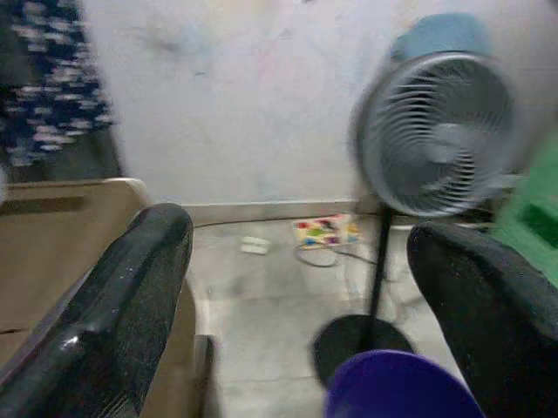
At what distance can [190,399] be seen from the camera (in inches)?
13.40

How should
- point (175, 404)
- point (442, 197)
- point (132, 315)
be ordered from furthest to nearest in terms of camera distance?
point (442, 197) > point (175, 404) > point (132, 315)

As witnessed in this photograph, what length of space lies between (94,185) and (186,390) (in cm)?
21.8

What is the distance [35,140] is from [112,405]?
92.7 centimetres

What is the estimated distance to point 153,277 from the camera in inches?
2.76

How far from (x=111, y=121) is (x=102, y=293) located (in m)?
1.131

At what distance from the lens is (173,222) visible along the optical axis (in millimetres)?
87

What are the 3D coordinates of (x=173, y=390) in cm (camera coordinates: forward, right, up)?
(31.3, -9.6, -16.1)

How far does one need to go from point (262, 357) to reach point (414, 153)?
0.689 metres

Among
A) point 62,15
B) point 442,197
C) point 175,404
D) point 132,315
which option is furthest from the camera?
point 62,15

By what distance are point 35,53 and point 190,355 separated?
0.829 m

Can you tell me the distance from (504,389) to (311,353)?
0.971 m

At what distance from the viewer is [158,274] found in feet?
0.239

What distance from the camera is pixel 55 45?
877mm

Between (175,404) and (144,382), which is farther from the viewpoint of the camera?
(175,404)

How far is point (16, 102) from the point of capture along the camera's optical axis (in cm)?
75.6

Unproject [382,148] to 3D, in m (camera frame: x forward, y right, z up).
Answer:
(0.549, 0.155, 0.092)

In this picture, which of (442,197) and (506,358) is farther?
(442,197)

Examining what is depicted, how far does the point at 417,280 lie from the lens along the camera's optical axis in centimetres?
10.0

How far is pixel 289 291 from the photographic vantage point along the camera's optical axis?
3.849 ft

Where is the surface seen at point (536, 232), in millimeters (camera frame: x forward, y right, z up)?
(982, 706, -66)

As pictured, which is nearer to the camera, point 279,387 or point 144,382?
point 144,382

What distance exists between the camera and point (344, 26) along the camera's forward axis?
1.193 m
